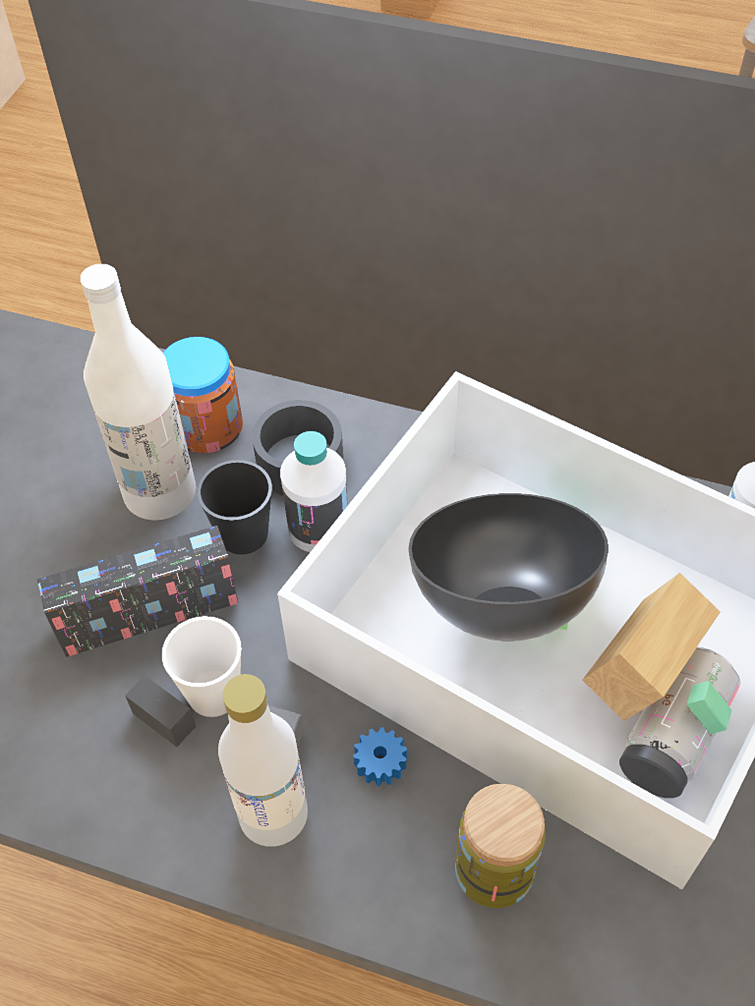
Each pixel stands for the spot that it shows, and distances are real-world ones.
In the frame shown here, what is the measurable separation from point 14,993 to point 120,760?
0.924m

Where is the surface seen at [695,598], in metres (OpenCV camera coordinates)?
(0.280, 0.084, 1.018)

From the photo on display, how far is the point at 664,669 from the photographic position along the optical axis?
961 millimetres

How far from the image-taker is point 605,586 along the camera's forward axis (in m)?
1.127

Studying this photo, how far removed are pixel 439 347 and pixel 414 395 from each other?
127 mm

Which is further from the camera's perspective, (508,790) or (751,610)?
(751,610)

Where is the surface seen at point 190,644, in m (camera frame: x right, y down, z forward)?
(-0.168, 0.128, 1.041)

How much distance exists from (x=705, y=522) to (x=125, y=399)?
54.2 cm

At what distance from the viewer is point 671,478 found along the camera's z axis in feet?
3.472

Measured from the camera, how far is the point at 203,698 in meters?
1.013

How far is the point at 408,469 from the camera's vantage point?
44.12 inches

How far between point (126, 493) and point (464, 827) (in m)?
0.497

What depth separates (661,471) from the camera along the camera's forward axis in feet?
3.485

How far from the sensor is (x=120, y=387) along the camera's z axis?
3.369ft

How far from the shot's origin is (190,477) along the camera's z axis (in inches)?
46.38

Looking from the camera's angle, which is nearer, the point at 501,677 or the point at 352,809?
the point at 352,809

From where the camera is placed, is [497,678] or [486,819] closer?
[486,819]
